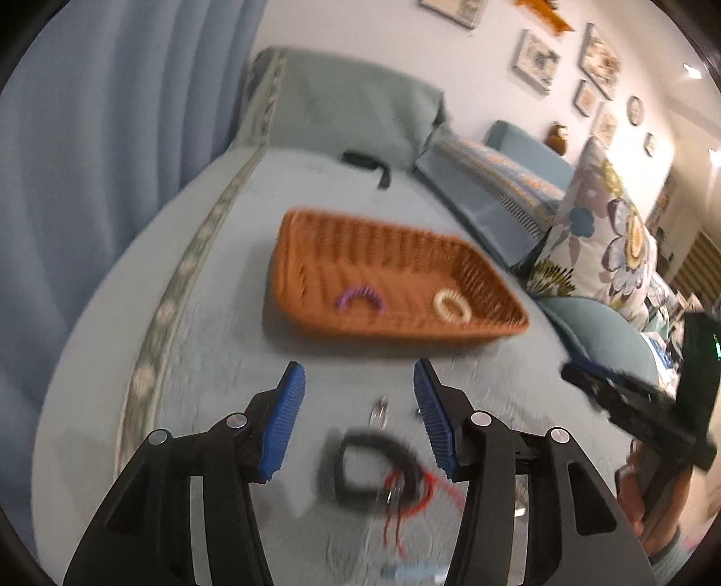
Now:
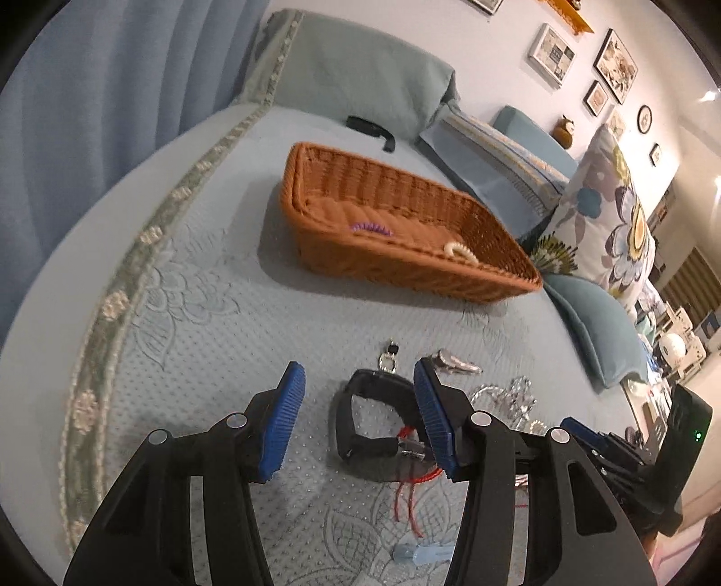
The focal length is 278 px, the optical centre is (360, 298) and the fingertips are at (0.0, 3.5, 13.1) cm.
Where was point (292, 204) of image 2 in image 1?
[282, 297]
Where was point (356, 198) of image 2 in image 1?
[349, 259]
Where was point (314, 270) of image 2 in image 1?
[313, 336]
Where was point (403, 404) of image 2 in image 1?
[392, 451]
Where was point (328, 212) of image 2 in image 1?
[322, 280]
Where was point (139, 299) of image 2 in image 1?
[163, 377]
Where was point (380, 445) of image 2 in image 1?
[371, 487]
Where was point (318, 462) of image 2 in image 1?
[316, 503]
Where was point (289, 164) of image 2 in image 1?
[282, 237]
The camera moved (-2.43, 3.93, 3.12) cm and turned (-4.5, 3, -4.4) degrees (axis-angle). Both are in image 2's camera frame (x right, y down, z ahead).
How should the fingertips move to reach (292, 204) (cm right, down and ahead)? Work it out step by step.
In image 1: (282, 297)
Lens distortion: too large to triangulate
Estimated depth ≈ 18.0 cm
Right of the camera ≈ -4.7 cm
Down from the camera ≈ -6.4 cm
From the fingertips = (right, down, depth) - fingertips = (-4.7, -6.4, 18.0) - (0.0, 3.5, 13.1) = (-4.7, -9.9, 4.9) cm
Between the fingers? no
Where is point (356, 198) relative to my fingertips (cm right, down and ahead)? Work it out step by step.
In image 1: (349, 259)
Lens distortion: too large to triangulate
Estimated depth ≈ 33.2 cm
Right of the camera ≈ -0.4 cm
Down from the camera ≈ -12.5 cm
From the fingertips = (right, down, depth) - fingertips = (-0.4, -12.5, 33.2) - (0.0, 3.5, 13.1) = (-0.4, -16.0, 20.1) cm
Between the fingers? no
